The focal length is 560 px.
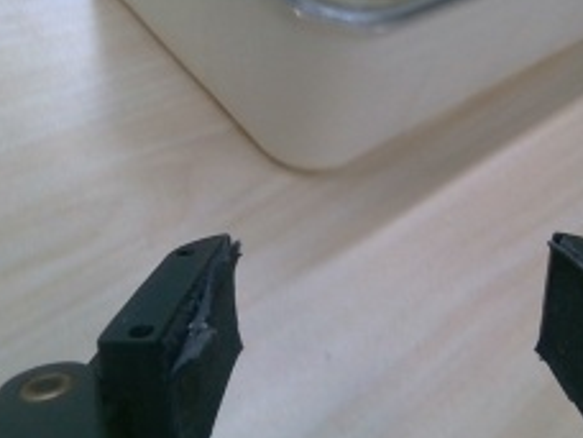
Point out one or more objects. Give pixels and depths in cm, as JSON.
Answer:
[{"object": "box", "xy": [333, 96], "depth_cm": 18.7}]

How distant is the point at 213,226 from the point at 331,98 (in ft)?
0.21

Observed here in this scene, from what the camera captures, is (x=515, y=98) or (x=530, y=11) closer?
(x=530, y=11)

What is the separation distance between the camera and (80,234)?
199 mm

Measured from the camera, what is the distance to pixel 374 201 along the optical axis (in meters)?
0.22

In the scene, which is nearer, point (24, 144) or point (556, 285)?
point (556, 285)

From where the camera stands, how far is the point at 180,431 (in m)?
0.07

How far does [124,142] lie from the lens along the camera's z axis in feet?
0.74

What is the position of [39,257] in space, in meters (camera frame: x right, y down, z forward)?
(-0.083, 0.013, 0.192)

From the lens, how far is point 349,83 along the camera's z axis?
0.18m

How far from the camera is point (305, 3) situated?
158 millimetres

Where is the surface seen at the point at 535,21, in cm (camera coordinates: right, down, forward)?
(10.8, -8.7, 23.9)

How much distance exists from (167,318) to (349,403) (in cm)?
11.4

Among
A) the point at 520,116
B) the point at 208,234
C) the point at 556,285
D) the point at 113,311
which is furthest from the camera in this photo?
the point at 520,116

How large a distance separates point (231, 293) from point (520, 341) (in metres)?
0.13

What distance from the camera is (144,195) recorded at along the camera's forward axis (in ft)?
0.69

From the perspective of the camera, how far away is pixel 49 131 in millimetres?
223

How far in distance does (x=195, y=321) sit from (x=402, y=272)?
5.30 inches
